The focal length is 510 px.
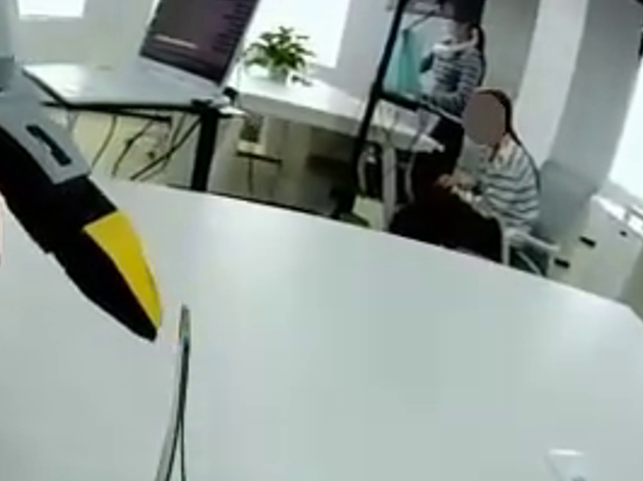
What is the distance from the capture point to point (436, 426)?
0.392 metres

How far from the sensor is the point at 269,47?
117.28 inches

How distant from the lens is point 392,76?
6.098 feet

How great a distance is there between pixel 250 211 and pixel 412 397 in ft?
1.229

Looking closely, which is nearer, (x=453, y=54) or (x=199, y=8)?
(x=199, y=8)

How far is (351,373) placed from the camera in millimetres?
421

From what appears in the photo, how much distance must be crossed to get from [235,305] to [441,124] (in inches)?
81.29

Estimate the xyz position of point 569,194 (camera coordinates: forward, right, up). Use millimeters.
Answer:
(2261, 1209, 255)

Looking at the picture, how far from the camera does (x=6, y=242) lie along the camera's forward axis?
1.425ft

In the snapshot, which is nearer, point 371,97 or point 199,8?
point 199,8

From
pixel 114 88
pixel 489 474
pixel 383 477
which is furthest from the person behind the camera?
pixel 114 88

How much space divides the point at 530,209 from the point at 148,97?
1.835 meters

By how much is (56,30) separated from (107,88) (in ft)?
12.112

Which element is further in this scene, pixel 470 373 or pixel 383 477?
pixel 470 373

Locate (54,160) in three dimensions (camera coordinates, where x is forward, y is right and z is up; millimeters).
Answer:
(180, -102, 34)

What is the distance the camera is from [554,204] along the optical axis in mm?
2268

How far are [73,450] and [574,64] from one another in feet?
14.099

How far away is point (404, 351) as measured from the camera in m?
0.484

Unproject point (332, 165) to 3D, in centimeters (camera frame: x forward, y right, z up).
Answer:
(289.0, 7.2, 42.2)

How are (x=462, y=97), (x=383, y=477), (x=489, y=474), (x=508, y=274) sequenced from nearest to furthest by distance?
(x=383, y=477) < (x=489, y=474) < (x=508, y=274) < (x=462, y=97)

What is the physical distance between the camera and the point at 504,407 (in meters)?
0.453

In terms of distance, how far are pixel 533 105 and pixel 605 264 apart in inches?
64.56

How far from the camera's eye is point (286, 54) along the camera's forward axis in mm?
3040
